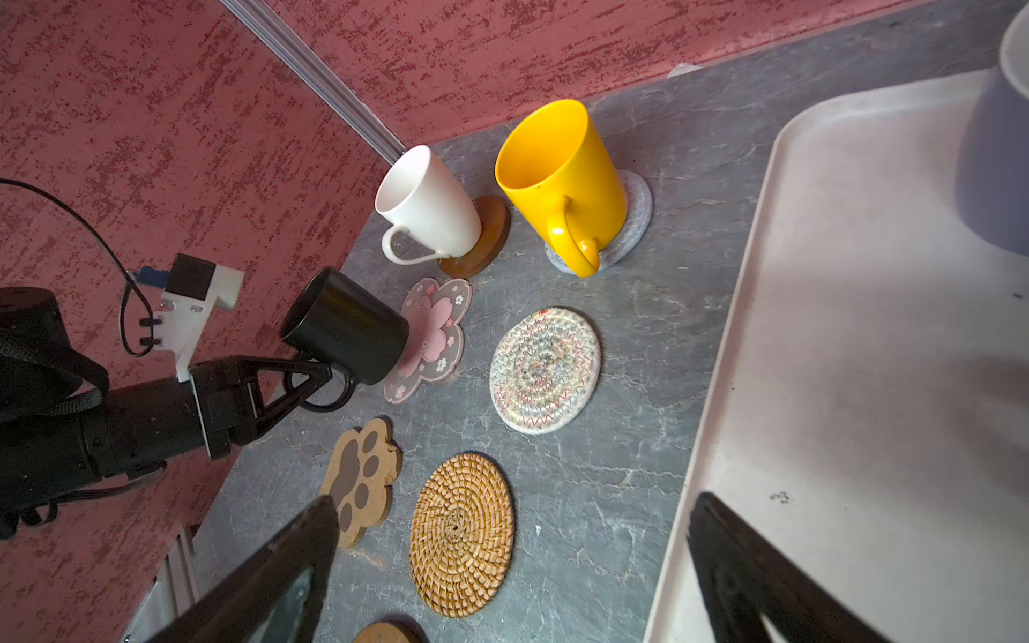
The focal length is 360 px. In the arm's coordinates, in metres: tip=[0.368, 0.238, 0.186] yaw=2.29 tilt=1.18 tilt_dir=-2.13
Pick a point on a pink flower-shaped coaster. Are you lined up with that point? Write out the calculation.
Pink flower-shaped coaster: at (440, 329)
Where the gripper would land if lowered vertically: (668, 553)
Offset right in the picture ≈ -0.201 m
Offset up in the picture ≈ 0.214 m
Picture right, in the arm's axes = (cos(yaw), sin(yaw)) = (cos(2.29), sin(2.29)) = (-0.659, 0.752)
Picture up, in the arm's axes = (-sin(yaw), cos(yaw)) = (-0.752, -0.659)
Move = offset right × picture right + offset up × picture up = -0.201 × (-0.659, 0.752) + 0.214 × (-0.752, -0.659) = (-0.028, -0.292) m
New position = tip + move = (0.368, 0.238) + (-0.028, -0.292) = (0.340, -0.054) m
Length of the move = √((-0.028)² + (-0.292)²) = 0.293 m
Lined up (within 0.02 m)? 0.293 ≥ 0.02, so no
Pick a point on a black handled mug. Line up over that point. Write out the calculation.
Black handled mug: at (347, 329)
Where the gripper would land if lowered vertically: (668, 553)
Offset right in the picture ≈ -0.224 m
Offset up in the picture ≈ 0.174 m
Picture right, in the arm's axes = (cos(yaw), sin(yaw)) = (cos(2.29), sin(2.29)) = (-0.659, 0.752)
Picture up, in the arm's axes = (-sin(yaw), cos(yaw)) = (-0.752, -0.659)
Move = offset right × picture right + offset up × picture up = -0.224 × (-0.659, 0.752) + 0.174 × (-0.752, -0.659) = (0.017, -0.283) m
New position = tip + move = (0.368, 0.238) + (0.017, -0.283) = (0.385, -0.045) m
Length of the move = √(0.017² + (-0.283)²) = 0.284 m
Lined up before moving (within 0.02 m)? 0.284 ≥ 0.02, so no
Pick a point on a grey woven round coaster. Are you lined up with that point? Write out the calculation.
Grey woven round coaster: at (634, 218)
Where the gripper would land if lowered vertically: (668, 553)
Offset right in the picture ≈ 0.032 m (measured in the arm's xy plane; from this camera angle, the point appears left of the landing spot)
Offset up in the picture ≈ 0.232 m
Picture right, in the arm's axes = (cos(yaw), sin(yaw)) = (cos(2.29), sin(2.29)) = (-0.659, 0.752)
Picture up, in the arm's axes = (-sin(yaw), cos(yaw)) = (-0.752, -0.659)
Move = offset right × picture right + offset up × picture up = 0.032 × (-0.659, 0.752) + 0.232 × (-0.752, -0.659) = (-0.196, -0.129) m
New position = tip + move = (0.368, 0.238) + (-0.196, -0.129) = (0.172, 0.109) m
Length of the move = √((-0.196)² + (-0.129)²) = 0.235 m
Lined up (within 0.02 m)? 0.235 ≥ 0.02, so no
